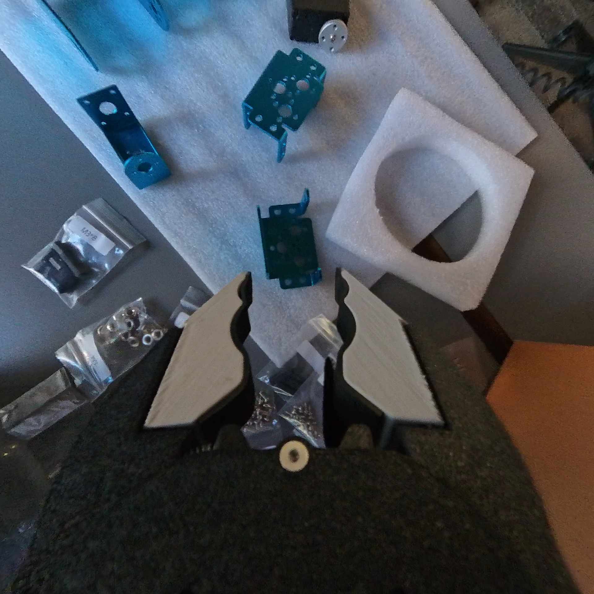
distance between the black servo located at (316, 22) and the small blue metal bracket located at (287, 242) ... 0.154 m
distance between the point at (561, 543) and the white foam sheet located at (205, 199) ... 0.260 m
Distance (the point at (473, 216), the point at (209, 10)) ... 0.245 m
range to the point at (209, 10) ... 0.177 m
